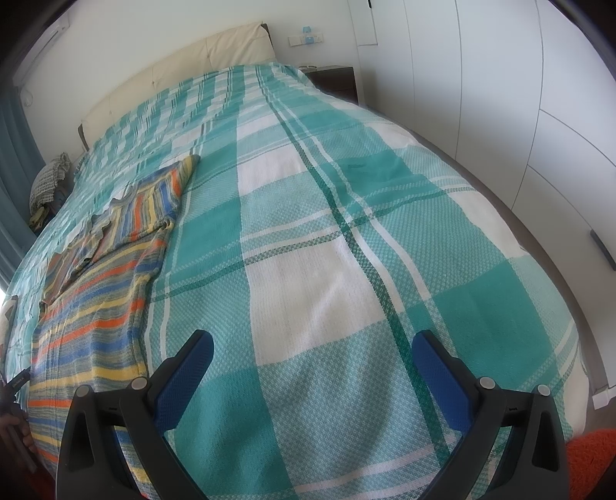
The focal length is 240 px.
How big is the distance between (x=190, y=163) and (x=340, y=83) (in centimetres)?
141.5

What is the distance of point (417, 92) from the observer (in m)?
0.940

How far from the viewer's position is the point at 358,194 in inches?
7.44

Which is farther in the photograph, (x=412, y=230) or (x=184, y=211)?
(x=184, y=211)

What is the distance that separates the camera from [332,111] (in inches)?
12.79

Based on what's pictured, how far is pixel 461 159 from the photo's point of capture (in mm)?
861

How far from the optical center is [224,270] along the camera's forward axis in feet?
0.554

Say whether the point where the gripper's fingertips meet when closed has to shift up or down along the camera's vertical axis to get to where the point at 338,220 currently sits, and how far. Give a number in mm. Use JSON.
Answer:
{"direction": "up", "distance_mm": 68}

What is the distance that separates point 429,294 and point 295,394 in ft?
0.300

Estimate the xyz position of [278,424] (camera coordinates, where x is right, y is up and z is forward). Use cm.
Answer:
(-1.7, -8.2, 9.9)

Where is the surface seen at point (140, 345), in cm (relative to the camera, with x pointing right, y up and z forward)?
(-13.0, -6.3, 13.8)

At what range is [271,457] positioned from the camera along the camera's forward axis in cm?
8.8

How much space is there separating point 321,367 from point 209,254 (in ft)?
0.424

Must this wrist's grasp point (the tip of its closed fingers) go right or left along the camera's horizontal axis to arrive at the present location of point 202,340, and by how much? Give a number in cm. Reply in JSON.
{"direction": "left", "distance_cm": 4.9}

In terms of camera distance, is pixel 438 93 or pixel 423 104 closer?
pixel 438 93

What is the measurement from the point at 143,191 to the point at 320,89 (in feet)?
4.606

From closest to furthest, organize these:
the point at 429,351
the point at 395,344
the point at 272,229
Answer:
the point at 429,351 < the point at 395,344 < the point at 272,229

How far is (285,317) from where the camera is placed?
0.446ft

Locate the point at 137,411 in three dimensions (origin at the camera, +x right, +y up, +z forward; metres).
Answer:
(-0.050, -0.043, 0.044)

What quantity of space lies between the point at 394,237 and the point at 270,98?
58.0cm

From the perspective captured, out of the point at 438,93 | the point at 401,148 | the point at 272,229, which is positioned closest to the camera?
the point at 272,229

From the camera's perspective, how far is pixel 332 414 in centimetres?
9.9

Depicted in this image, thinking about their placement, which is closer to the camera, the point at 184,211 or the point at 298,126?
the point at 184,211

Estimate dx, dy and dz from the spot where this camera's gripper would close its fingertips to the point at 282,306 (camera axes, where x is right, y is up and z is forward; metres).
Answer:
(-0.018, 0.010, 0.012)

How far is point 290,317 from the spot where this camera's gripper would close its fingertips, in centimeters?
1.5

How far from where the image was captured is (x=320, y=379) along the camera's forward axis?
111mm

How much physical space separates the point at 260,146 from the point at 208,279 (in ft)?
0.695
